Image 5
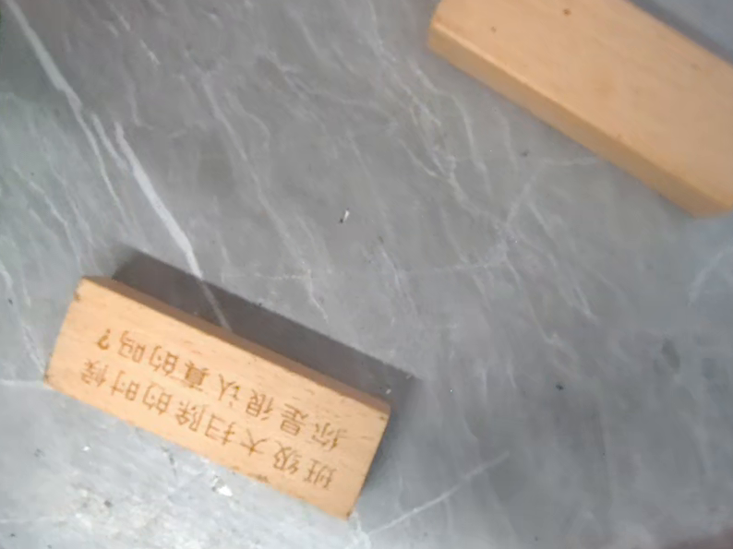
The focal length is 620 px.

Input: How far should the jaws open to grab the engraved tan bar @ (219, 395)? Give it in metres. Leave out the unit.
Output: 0.026
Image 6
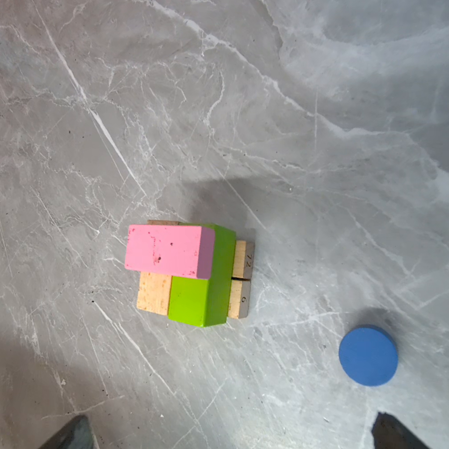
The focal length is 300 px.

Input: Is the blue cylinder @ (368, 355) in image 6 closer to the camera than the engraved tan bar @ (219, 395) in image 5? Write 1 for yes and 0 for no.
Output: 0
